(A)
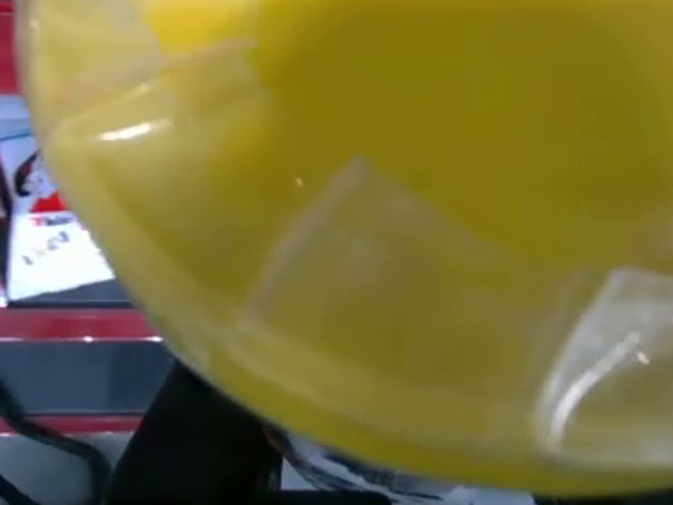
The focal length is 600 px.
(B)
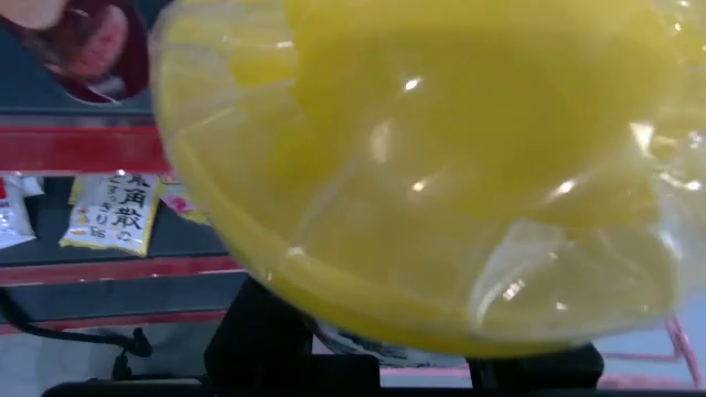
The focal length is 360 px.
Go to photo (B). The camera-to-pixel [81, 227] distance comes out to 59.3 cm.
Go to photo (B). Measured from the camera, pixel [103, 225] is 59.9 cm away.
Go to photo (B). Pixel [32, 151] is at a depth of 25.4 cm.
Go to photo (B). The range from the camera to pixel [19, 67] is 24.7 cm.
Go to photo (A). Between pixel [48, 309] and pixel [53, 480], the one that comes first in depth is pixel [48, 309].
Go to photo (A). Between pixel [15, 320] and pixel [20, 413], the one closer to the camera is pixel [15, 320].
